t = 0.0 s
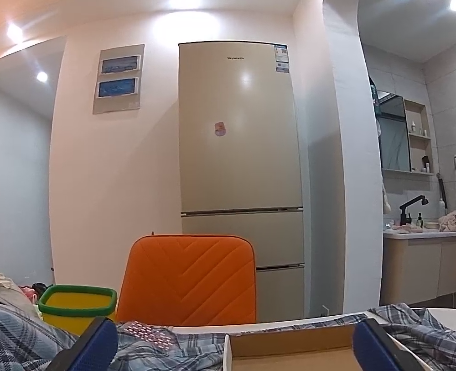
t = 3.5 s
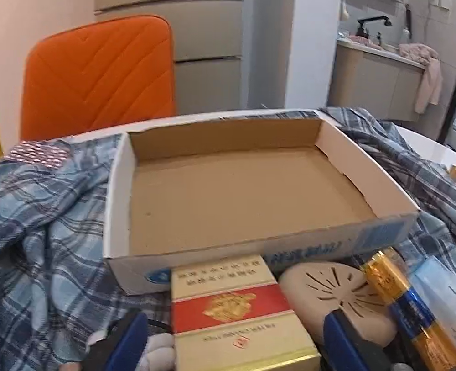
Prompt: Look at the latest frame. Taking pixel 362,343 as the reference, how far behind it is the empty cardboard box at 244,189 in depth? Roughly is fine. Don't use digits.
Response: twenty centimetres

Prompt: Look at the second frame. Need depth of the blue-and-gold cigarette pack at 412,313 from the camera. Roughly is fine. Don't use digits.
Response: eleven centimetres

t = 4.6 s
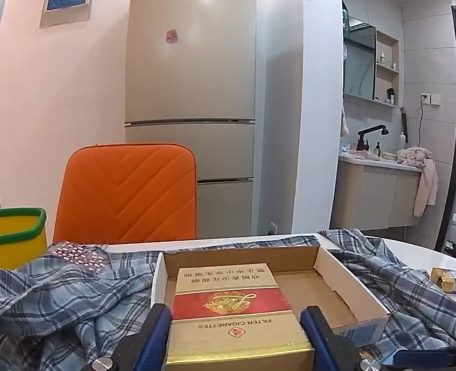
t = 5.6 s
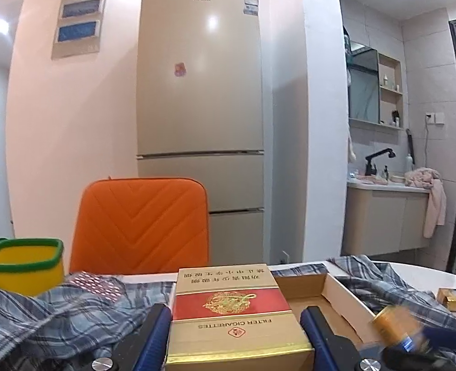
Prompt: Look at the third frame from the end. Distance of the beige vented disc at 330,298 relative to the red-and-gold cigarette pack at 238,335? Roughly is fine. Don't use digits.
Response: seven centimetres

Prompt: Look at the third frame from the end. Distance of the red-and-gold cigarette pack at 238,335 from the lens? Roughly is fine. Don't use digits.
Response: ten centimetres

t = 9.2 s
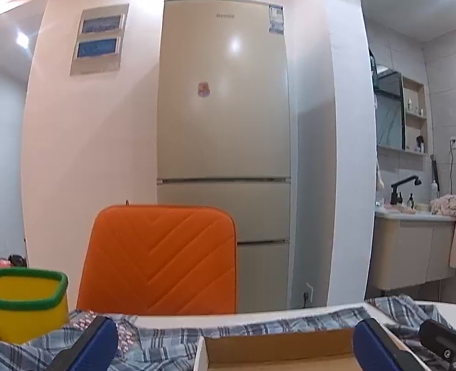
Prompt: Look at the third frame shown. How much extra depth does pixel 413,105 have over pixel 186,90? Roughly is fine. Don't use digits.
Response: seventy-six centimetres

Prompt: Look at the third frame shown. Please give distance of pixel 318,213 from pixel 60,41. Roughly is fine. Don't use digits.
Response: one hundred seventy-five centimetres

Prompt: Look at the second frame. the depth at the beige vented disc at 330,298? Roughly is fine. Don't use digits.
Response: fourteen centimetres

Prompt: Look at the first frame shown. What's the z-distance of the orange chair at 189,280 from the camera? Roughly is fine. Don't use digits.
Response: sixty-one centimetres

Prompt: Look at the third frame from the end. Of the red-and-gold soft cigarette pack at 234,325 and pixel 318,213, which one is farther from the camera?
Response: pixel 318,213

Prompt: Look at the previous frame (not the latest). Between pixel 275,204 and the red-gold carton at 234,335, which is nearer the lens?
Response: the red-gold carton at 234,335

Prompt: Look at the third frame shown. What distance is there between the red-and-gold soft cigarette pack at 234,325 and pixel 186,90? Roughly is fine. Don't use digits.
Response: one hundred four centimetres

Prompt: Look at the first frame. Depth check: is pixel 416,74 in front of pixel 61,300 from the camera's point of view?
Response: no

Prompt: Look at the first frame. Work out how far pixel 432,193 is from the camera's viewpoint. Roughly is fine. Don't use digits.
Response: one hundred eighty centimetres

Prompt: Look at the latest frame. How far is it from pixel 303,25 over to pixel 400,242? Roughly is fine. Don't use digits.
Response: one hundred thirty-six centimetres

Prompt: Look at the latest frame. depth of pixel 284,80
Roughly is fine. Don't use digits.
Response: one hundred nine centimetres

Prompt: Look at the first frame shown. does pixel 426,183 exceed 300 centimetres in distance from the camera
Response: no

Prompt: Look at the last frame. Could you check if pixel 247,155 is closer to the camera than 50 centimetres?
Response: no

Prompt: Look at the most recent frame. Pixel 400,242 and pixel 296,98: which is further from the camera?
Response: pixel 296,98

